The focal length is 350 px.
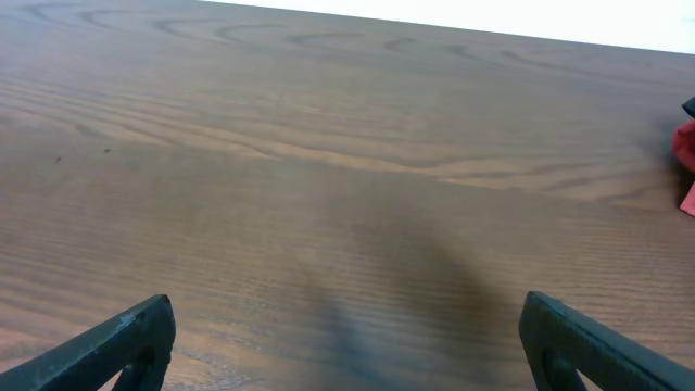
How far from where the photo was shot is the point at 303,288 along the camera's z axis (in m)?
0.238

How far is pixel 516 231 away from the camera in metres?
0.280

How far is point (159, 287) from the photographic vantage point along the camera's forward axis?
23.2 centimetres

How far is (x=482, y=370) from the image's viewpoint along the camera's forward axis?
0.208 meters

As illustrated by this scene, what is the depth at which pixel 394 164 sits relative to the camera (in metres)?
0.326

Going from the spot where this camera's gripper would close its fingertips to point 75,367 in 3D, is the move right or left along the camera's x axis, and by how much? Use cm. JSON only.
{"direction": "left", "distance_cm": 4.9}

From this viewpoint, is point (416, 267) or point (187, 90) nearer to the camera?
point (416, 267)

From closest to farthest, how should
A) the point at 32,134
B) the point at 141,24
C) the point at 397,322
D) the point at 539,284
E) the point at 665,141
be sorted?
the point at 397,322 < the point at 539,284 < the point at 32,134 < the point at 665,141 < the point at 141,24

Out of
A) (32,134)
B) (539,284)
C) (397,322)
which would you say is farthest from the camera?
(32,134)

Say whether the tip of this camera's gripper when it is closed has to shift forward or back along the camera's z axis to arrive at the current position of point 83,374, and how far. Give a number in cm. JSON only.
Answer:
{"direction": "back", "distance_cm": 3.0}

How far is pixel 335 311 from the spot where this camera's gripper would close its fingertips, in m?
0.139

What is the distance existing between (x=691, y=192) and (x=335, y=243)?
0.312m

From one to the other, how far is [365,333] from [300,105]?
0.820ft

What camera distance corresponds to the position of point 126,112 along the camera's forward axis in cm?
35.6

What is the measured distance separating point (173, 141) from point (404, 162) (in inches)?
8.56

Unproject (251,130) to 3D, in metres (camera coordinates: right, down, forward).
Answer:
(-0.092, -0.062, 0.347)

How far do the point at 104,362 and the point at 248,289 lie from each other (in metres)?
0.168

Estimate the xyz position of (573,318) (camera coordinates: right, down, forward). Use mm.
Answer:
(50, 27, 76)

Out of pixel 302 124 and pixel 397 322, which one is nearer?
pixel 397 322

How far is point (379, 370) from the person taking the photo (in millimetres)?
205

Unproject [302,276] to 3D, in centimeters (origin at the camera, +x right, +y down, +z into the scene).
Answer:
(-2.9, 5.7, 24.3)

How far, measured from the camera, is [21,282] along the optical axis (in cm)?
22.8

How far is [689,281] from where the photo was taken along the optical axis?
10.15 inches

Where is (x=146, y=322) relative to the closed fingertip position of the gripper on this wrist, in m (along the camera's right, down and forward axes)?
(-0.047, -0.004, -0.011)

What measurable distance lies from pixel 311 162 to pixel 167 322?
0.772 feet

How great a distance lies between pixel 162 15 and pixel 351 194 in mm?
438

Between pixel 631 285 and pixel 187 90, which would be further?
pixel 187 90
